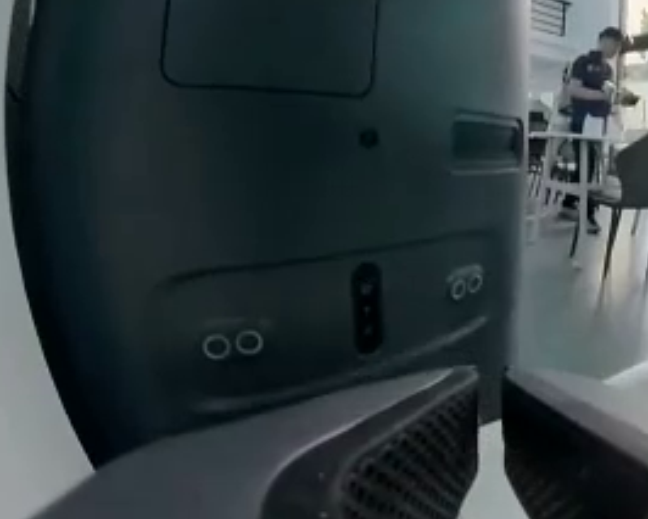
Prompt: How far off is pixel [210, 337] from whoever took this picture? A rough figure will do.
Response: Approximately 31cm

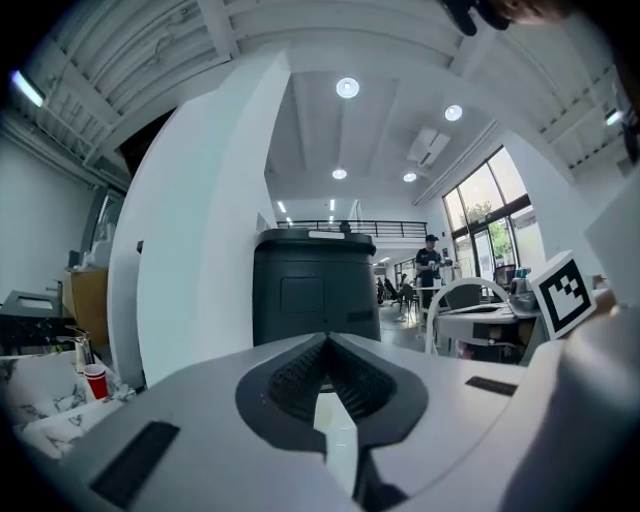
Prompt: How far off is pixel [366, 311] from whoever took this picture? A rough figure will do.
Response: Approximately 59cm

